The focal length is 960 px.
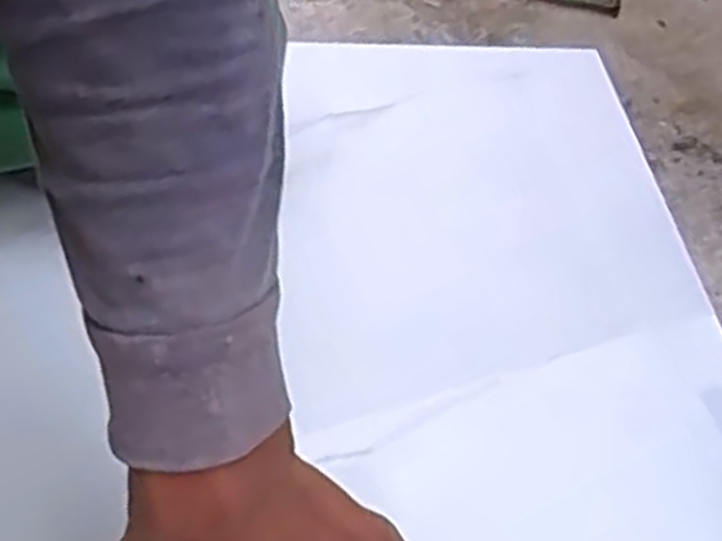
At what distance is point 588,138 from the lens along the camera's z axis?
65.8 cm

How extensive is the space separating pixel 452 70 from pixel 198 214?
1.662ft

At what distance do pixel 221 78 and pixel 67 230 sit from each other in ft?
0.206

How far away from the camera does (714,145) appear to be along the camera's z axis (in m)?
0.792

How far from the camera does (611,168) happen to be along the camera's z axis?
637mm

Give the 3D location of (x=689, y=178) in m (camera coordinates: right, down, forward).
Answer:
(0.266, -0.074, 0.766)

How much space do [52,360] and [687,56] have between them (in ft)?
2.158

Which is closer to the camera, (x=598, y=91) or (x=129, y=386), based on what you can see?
(x=129, y=386)

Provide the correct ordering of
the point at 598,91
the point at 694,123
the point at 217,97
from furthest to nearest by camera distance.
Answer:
the point at 694,123 → the point at 598,91 → the point at 217,97

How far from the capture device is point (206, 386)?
26.8 centimetres

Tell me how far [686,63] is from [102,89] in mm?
756

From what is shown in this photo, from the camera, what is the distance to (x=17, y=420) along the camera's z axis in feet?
1.573

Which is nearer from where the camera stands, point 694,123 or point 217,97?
point 217,97

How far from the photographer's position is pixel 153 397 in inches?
10.49

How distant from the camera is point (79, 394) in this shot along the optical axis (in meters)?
0.487

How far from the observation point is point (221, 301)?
0.270 meters

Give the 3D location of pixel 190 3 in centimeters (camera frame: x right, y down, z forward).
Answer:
(-4.4, -7.0, 25.2)

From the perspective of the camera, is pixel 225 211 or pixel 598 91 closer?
pixel 225 211

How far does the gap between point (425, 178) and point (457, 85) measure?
7.8 centimetres

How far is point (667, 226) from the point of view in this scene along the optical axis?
592mm

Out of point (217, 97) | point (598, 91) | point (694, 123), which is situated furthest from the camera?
point (694, 123)

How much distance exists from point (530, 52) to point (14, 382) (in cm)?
43.6

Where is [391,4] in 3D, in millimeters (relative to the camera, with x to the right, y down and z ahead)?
(29, -243, 876)
